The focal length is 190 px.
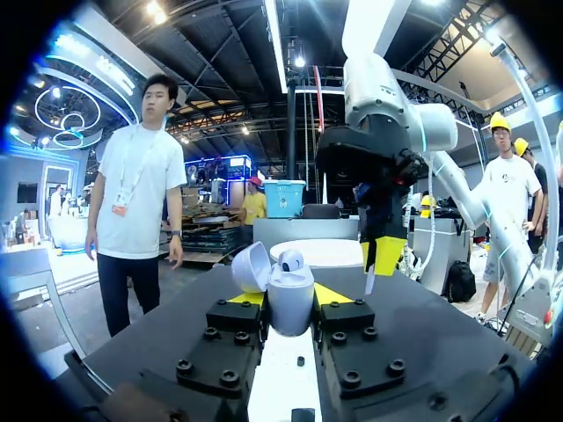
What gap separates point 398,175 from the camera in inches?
6.28

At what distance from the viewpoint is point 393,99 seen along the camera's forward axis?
17.8 cm

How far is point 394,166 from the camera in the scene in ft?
0.531

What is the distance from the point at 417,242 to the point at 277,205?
68.16 inches

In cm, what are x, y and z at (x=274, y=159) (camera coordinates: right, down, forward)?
(-51.8, -190.4, 613.7)

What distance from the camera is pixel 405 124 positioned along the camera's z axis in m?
0.195

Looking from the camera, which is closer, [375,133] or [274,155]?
[375,133]

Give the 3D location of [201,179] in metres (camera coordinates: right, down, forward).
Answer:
(-3.088, -1.229, 5.830)

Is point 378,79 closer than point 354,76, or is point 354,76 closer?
point 378,79

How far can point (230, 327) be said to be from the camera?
0.069 m

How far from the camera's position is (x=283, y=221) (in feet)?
4.613

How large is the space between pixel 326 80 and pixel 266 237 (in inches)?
126.58

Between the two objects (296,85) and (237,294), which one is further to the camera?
(296,85)

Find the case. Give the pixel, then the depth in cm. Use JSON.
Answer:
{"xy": [290, 300], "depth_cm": 8.7}

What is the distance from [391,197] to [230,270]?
1.938ft

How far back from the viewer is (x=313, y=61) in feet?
8.134

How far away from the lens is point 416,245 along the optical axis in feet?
6.111

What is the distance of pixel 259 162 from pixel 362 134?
6.339m
